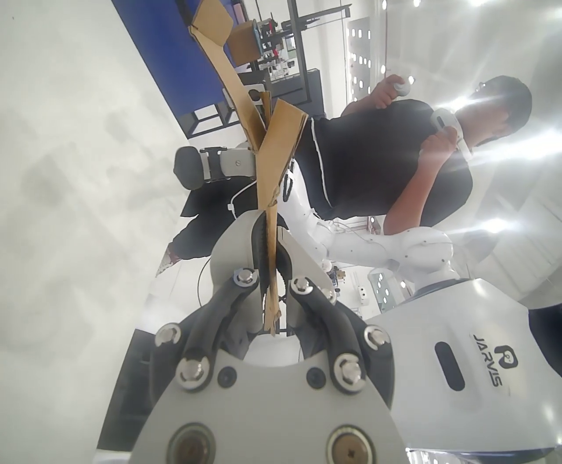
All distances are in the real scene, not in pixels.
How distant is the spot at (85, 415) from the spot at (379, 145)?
around 851 millimetres

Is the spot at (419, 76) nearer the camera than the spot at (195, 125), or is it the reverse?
the spot at (195, 125)

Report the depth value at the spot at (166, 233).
around 382 millimetres

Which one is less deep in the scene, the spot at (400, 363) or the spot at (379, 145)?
the spot at (400, 363)

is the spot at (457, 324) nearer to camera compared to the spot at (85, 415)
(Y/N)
N

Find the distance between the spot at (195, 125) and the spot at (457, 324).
around 2137 millimetres

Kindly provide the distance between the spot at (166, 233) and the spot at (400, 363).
around 469 millimetres

